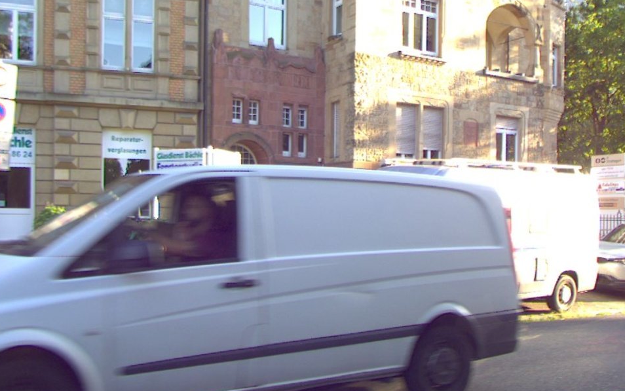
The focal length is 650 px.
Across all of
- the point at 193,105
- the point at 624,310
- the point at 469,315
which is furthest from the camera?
the point at 193,105

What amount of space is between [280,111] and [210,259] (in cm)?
1674

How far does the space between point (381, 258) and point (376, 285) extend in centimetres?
21

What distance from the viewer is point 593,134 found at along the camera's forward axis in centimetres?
3338

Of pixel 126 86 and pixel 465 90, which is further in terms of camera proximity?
pixel 465 90

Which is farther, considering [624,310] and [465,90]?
[465,90]

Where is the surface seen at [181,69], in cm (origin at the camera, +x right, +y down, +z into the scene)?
(-388, -359, 1923)

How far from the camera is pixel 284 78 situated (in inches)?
819

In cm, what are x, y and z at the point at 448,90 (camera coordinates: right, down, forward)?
(460, -340, 2202)

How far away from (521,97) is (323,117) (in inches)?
307

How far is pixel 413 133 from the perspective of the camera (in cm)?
2140

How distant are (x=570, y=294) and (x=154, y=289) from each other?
34.6 feet

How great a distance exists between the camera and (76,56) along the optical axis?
1828cm

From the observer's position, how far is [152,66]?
18975 mm

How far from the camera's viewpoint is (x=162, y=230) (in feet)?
13.8

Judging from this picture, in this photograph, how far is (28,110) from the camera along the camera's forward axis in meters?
18.0

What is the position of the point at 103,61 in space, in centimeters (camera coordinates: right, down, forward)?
(-597, -366, 1855)

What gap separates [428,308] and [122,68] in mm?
15570

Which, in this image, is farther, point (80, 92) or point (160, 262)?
point (80, 92)

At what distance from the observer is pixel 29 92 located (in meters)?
18.1

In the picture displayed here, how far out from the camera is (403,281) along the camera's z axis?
5.04 m

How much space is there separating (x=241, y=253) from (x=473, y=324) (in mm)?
2214

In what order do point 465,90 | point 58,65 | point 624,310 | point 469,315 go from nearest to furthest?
point 469,315, point 624,310, point 58,65, point 465,90
